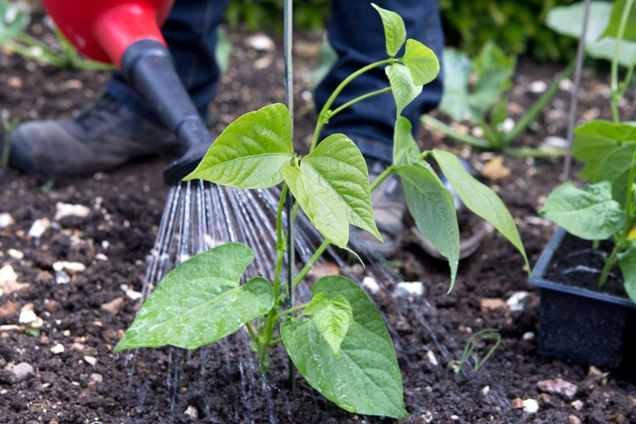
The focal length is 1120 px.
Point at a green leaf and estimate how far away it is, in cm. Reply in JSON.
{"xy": [201, 302], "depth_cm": 103.8}
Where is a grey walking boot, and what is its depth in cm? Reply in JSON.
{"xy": [87, 140], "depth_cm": 158.6}
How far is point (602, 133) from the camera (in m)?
1.240
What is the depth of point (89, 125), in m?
1.611
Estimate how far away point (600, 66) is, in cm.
217.3
